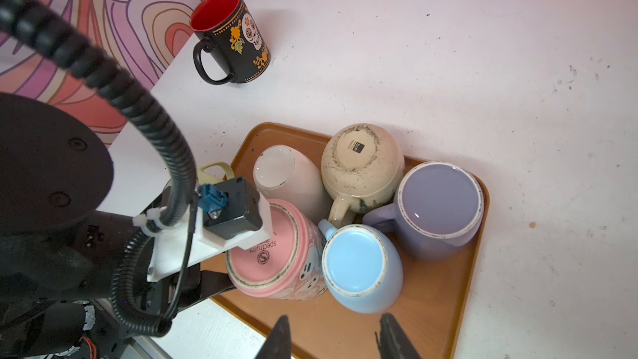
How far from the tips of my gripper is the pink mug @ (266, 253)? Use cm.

Around 14.1 cm.

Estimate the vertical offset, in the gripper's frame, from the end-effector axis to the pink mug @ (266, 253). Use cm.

Down 6.0 cm.

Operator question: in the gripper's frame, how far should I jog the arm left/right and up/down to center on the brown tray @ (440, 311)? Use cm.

Right 11.8 cm, then down 14.5 cm.

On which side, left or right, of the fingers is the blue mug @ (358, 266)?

Right.

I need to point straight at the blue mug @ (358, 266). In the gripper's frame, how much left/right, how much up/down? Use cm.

Right 2.1 cm, then down 6.3 cm.

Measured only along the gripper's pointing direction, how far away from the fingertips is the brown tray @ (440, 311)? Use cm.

Around 12.3 cm.

